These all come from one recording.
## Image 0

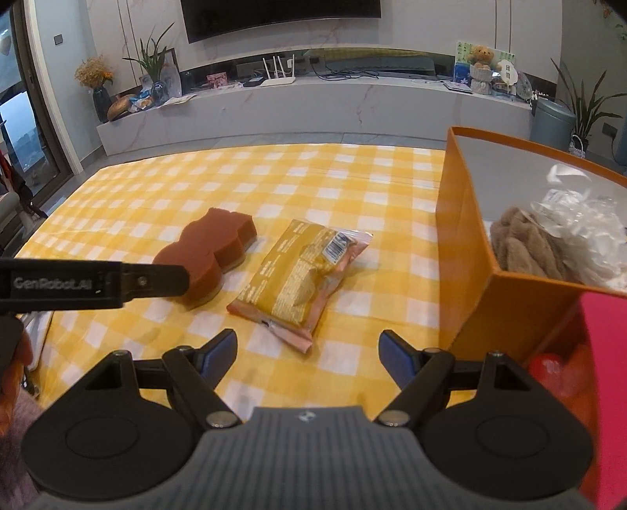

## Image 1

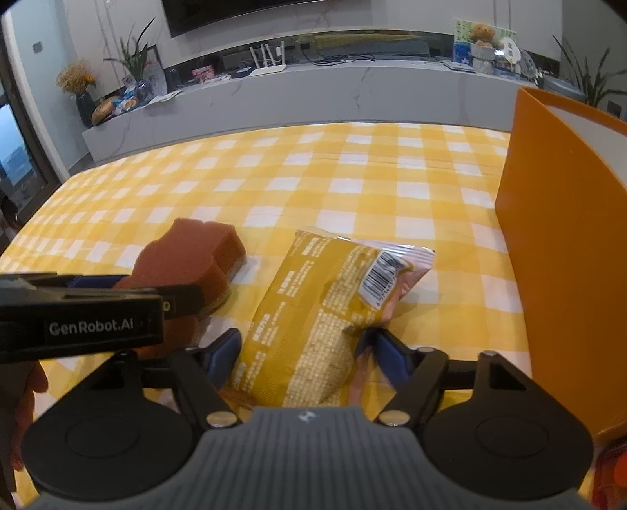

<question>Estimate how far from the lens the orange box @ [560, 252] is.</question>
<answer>4.5 inches.</answer>
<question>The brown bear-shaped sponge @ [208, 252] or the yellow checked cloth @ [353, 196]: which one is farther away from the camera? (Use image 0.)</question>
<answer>The yellow checked cloth.</answer>
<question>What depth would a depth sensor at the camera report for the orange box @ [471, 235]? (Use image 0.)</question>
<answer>6.8 inches.</answer>
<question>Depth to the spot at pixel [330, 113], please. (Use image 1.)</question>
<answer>54.7 inches.</answer>
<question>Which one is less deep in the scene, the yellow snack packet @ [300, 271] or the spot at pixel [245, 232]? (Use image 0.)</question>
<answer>The yellow snack packet @ [300, 271].</answer>
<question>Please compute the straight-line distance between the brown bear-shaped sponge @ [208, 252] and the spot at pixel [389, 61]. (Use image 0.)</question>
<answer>66.5 inches.</answer>
